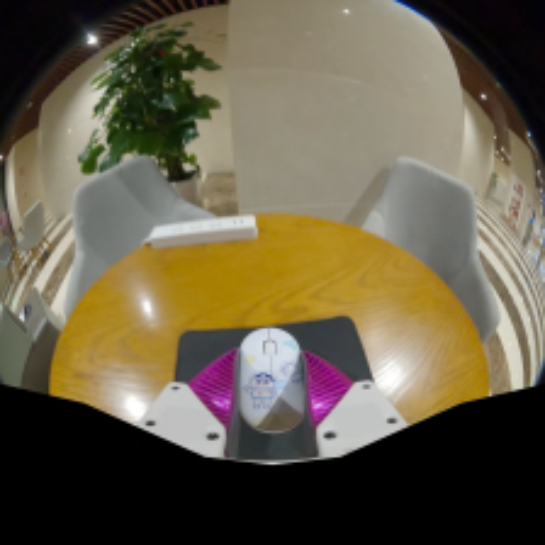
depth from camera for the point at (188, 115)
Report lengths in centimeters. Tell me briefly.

Estimated at 85.4 cm.

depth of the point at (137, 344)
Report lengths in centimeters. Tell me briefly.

25.4 cm or so.

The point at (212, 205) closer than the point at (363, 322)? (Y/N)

N

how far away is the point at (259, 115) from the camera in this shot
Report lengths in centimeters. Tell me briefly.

Around 62.8 cm.

